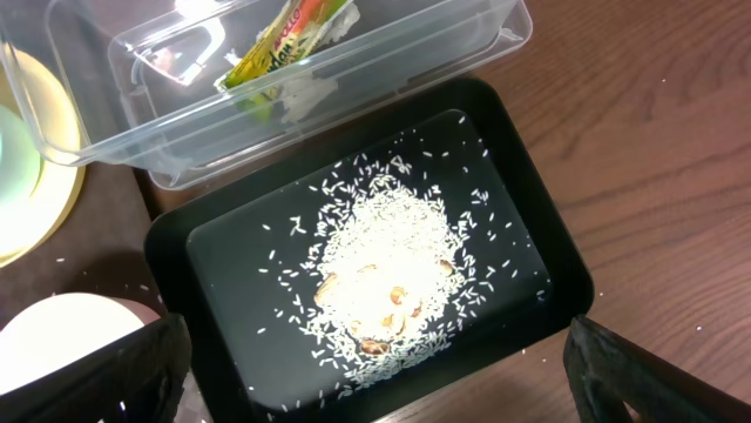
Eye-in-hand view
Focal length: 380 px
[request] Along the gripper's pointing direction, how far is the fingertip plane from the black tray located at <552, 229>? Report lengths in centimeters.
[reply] 17.0cm
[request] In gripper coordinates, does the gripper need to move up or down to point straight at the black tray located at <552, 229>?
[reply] Down
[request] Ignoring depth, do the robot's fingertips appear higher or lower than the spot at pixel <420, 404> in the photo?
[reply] Higher
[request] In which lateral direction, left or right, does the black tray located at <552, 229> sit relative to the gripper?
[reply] Right
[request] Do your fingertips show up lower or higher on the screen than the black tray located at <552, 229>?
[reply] Lower
